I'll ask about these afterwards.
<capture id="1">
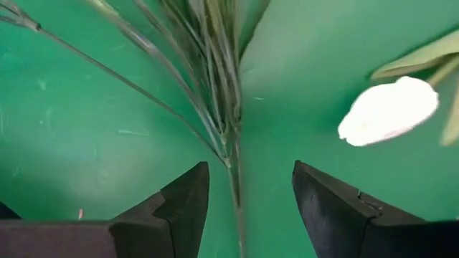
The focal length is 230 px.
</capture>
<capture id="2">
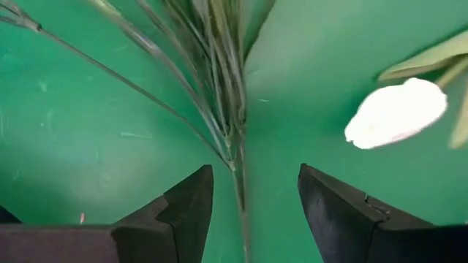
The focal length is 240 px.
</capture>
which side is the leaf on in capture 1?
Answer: Right.
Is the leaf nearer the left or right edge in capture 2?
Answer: Right.
